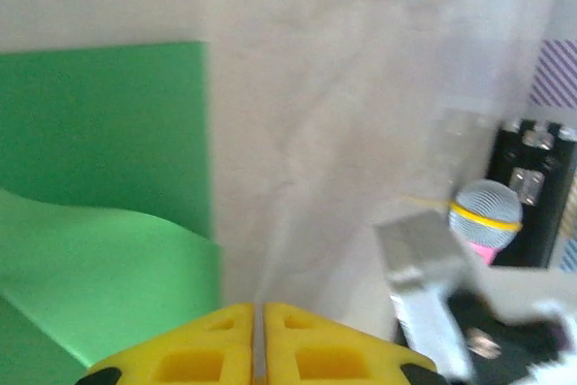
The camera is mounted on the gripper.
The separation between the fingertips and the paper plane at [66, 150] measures 6.1 cm.
